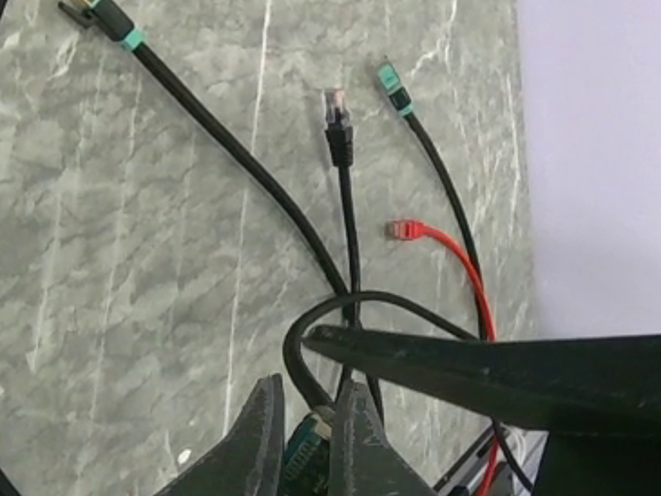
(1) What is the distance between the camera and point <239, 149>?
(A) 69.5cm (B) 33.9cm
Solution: B
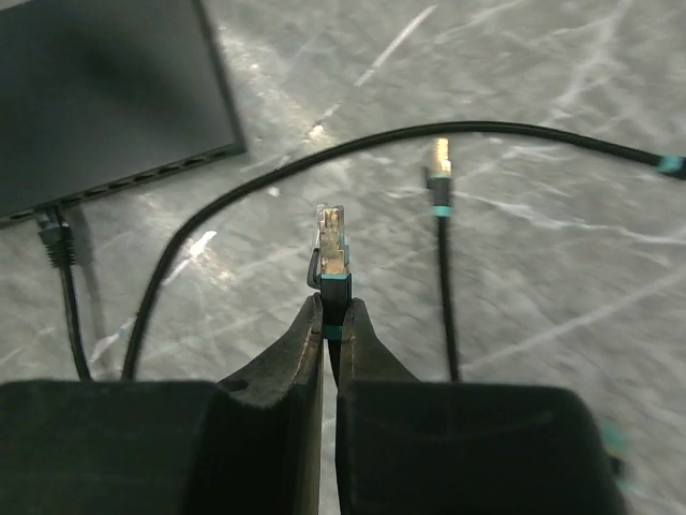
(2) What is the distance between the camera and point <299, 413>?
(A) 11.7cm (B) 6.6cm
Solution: B
